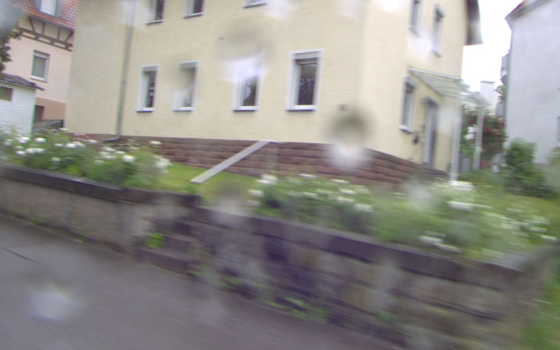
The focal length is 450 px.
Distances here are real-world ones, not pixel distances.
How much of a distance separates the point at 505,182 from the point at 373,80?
6074 millimetres

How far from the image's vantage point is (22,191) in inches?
295

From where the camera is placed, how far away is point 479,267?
358 centimetres

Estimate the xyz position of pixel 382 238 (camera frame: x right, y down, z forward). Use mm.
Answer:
(973, 582, 4217)

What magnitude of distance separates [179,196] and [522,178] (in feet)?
40.4

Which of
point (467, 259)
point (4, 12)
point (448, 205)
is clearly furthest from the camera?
point (4, 12)

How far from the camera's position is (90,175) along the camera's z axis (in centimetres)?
675

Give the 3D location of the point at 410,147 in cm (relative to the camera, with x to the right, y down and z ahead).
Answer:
(396, -80, 1341)

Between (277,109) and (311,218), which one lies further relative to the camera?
(277,109)

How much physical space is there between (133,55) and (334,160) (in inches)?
356

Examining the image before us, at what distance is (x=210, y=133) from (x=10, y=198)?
6510 millimetres

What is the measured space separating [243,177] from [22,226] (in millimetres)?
5459

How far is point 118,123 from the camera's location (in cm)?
1608

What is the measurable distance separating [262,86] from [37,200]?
670 centimetres

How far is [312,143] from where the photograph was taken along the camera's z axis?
11.3m

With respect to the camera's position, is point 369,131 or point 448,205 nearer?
point 448,205

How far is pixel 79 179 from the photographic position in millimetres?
6915

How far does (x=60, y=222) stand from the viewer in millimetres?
6877

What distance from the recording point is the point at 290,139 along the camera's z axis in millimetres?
11753

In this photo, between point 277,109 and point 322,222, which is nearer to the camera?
point 322,222

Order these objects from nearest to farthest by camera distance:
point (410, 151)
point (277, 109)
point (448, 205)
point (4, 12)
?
point (448, 205)
point (277, 109)
point (410, 151)
point (4, 12)

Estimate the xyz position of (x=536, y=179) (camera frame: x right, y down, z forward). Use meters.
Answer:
(7.81, 0.14, 13.29)

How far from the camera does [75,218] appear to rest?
22.0 feet
